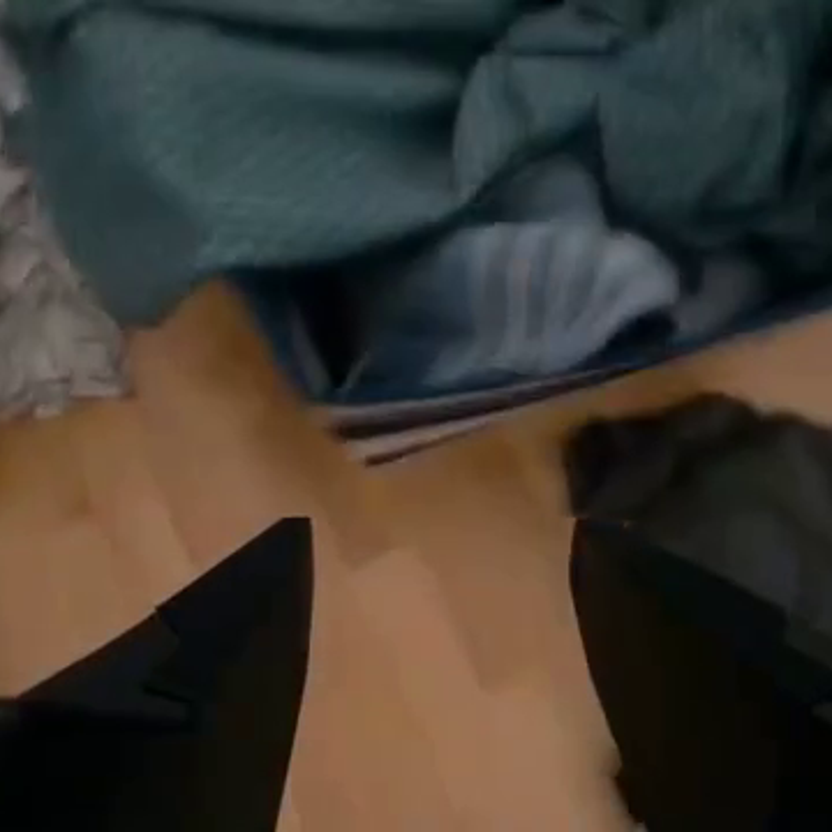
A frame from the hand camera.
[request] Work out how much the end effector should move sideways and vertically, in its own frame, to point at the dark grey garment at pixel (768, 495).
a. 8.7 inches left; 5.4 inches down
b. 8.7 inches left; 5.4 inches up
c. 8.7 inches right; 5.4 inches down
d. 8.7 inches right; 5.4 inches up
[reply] c.
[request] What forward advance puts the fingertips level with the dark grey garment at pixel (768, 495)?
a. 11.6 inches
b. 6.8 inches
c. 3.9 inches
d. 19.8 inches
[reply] a.
